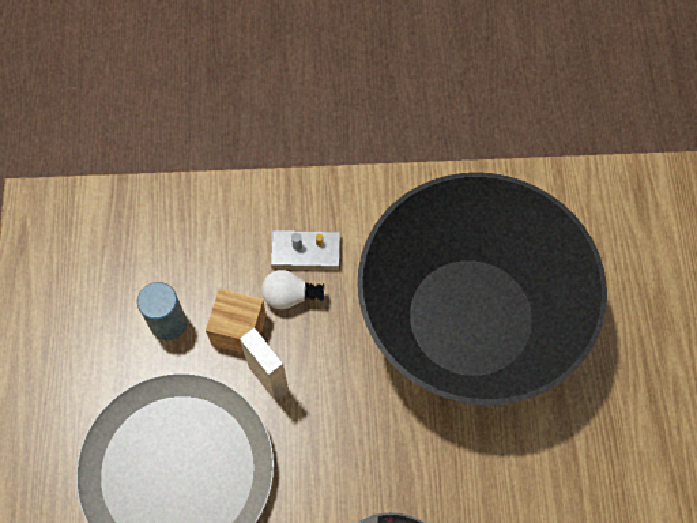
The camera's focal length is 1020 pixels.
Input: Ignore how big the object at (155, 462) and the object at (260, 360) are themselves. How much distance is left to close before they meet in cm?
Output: 1.9 cm
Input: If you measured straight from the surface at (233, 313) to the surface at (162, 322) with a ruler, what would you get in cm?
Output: 6.0 cm
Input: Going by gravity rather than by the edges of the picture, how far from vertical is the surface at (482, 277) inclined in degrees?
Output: 90°
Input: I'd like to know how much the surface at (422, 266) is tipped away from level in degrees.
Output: 56°
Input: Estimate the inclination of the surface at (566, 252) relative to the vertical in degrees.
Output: 26°
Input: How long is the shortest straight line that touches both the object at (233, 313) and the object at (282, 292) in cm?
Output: 0.5 cm
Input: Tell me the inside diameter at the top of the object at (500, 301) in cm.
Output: 19.7 cm
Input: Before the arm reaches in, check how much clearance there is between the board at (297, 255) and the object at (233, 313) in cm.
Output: 4.4 cm
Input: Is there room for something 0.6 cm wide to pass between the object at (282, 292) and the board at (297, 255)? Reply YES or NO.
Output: YES
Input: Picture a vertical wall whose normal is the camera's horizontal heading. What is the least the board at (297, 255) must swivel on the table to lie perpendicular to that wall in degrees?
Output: 88°
